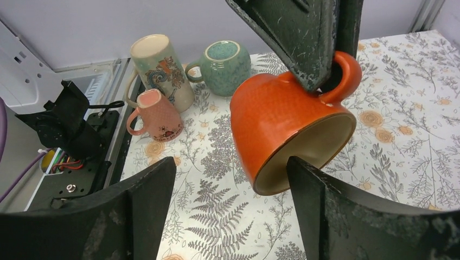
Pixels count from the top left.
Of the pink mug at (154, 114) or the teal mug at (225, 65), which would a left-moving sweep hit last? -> The pink mug.
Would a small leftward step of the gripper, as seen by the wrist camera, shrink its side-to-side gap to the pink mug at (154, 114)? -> Yes.
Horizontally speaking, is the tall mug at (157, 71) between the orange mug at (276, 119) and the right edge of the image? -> No.
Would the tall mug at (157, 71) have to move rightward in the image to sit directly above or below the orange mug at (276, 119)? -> Yes.
